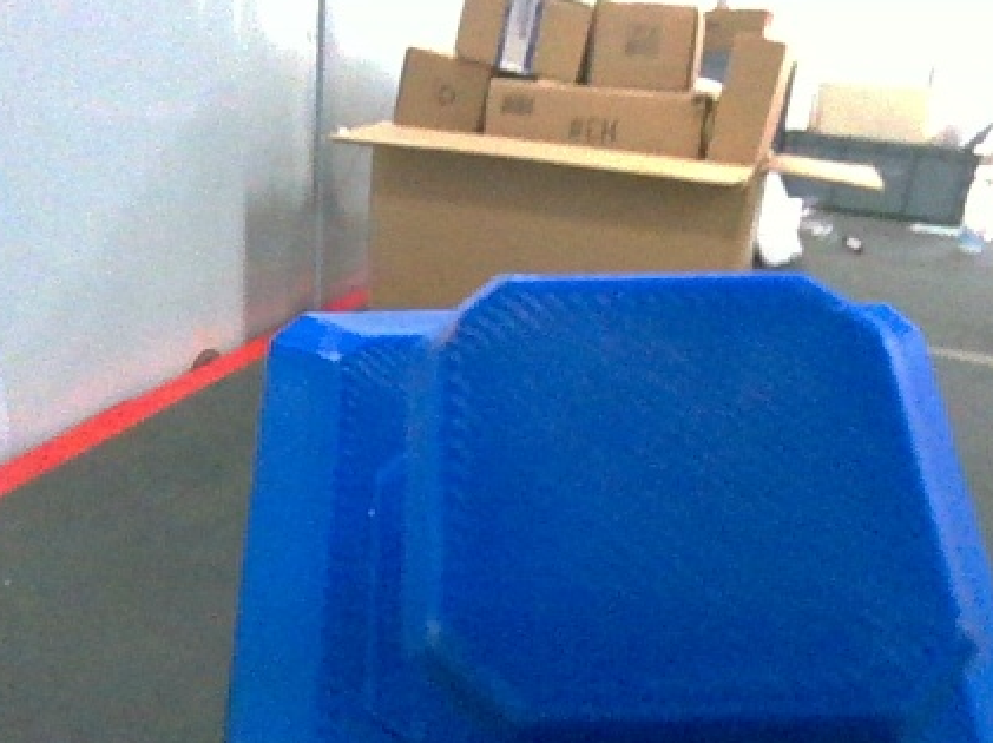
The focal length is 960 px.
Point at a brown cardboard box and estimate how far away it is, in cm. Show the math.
Position in the image: (642, 45)
Edge pixels: (591, 44), (700, 49)
Size in pixels = √((700 − 591)² + (49 − 44)²) = 109 px
Actual size ≈ 13.1 cm
Distance = focal length × actual size ÷ size in pixels = 960 × 13.1 ÷ 109 = 115.4 cm
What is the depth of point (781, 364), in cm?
6.4
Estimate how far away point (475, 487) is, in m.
0.06
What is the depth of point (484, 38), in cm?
112.9
